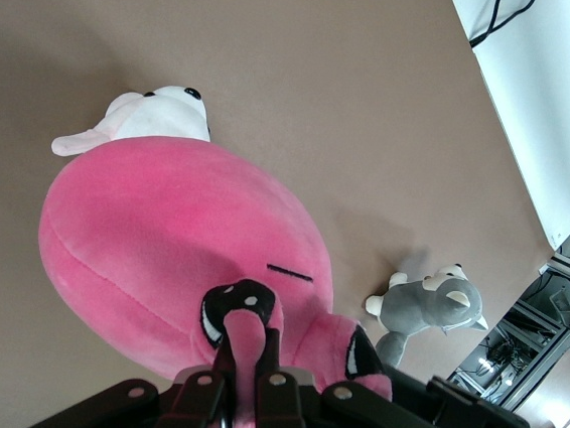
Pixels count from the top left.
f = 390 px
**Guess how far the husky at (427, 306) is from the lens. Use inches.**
Approximately 28.2 in

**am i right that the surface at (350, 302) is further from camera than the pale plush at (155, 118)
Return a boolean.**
True

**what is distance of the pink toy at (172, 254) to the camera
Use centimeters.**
Approximately 19.2 cm

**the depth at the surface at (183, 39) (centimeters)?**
Approximately 44.9 cm

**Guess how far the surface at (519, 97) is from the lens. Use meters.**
Approximately 0.768 m

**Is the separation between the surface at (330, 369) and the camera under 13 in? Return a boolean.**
True

